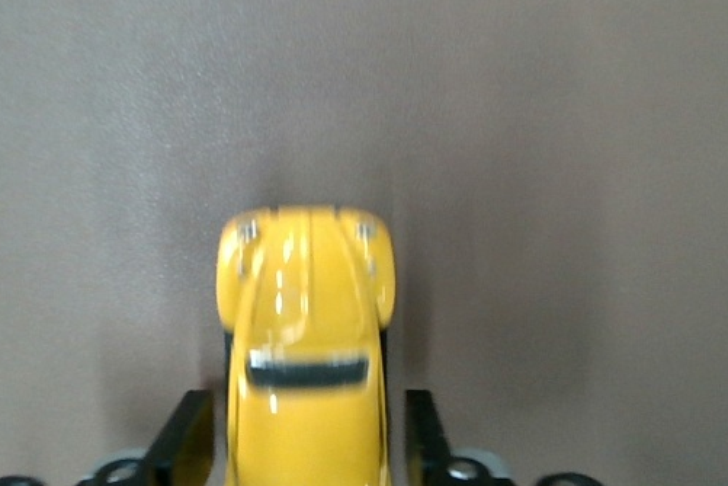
Seen from my wrist camera, is the yellow beetle car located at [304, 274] above or below my line, and how far?
A: down 5 cm
B: up 5 cm
B
